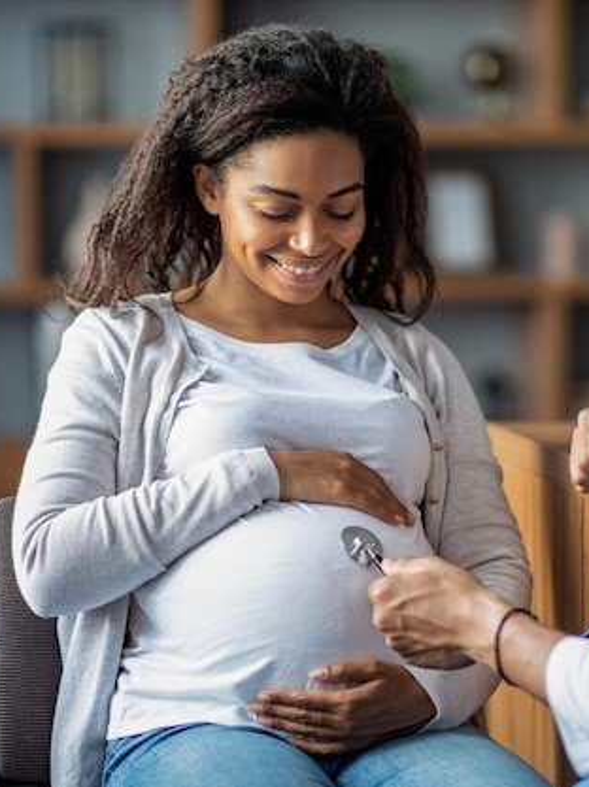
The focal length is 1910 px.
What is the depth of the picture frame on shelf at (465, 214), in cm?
538.3
